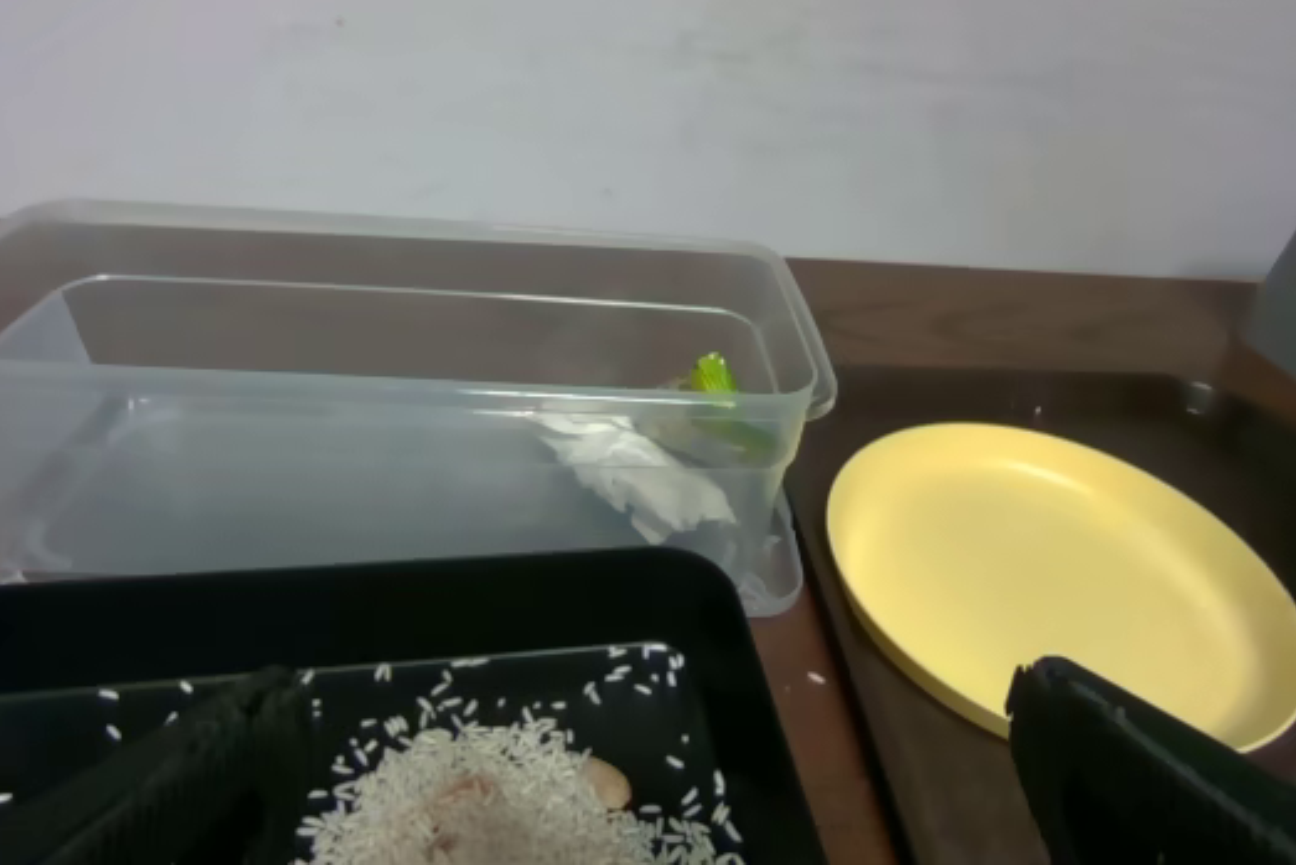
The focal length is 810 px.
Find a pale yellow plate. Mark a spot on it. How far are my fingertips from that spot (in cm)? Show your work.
Where the fingertips would meet: at (649, 705), depth ≈ 9.5 cm
Pale yellow plate: at (1024, 553), depth ≈ 35.1 cm
Forward = object depth - fingertip depth = 35.1 - 9.5 = 25.6 cm
Right of the fingertips ≈ 16.1 cm
Down from the fingertips ≈ 2.5 cm
Straight-line distance = sqrt(forward^2 + right^2 + down^2) = sqrt(25.6^2 + 16.1^2 + 2.5^2) = 30.3 cm
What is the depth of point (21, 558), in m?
0.283
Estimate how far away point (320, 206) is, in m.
0.556
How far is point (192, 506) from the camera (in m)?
0.273
